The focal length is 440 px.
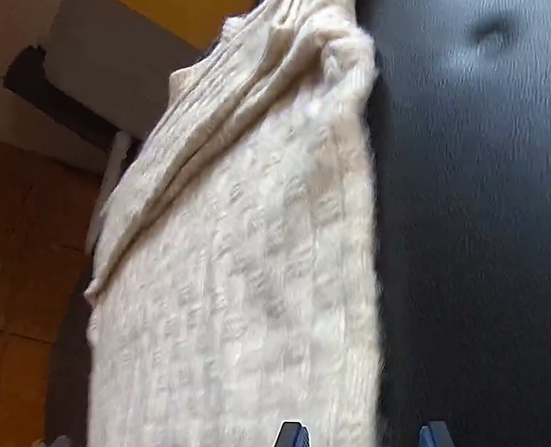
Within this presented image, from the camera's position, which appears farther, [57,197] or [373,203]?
[57,197]

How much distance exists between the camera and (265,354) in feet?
0.643

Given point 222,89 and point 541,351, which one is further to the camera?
point 222,89

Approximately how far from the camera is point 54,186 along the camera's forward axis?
1639mm

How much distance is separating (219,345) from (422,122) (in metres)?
0.152

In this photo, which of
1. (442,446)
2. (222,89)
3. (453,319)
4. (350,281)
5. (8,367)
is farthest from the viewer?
(8,367)

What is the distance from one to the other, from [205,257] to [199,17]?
2.936 ft

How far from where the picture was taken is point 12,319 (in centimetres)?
127.9

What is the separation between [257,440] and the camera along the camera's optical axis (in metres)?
0.176

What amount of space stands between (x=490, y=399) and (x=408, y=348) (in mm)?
37

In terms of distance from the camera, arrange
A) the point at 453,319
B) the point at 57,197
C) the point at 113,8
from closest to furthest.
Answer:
the point at 453,319, the point at 113,8, the point at 57,197

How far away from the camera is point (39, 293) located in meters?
1.391

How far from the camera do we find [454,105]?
0.583 feet

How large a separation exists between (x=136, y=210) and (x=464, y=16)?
12.68 inches

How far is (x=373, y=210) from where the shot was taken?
0.184 m

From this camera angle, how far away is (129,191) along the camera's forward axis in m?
0.466

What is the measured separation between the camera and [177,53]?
3.496 ft

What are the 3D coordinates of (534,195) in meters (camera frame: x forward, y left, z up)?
(0.131, -0.085, 0.013)

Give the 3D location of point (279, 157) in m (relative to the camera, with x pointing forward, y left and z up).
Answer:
(0.245, -0.002, 0.037)

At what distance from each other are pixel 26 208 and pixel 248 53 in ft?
4.990

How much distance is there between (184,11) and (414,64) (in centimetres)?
93.3

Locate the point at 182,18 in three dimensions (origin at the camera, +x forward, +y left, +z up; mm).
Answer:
(992, 242, 506)
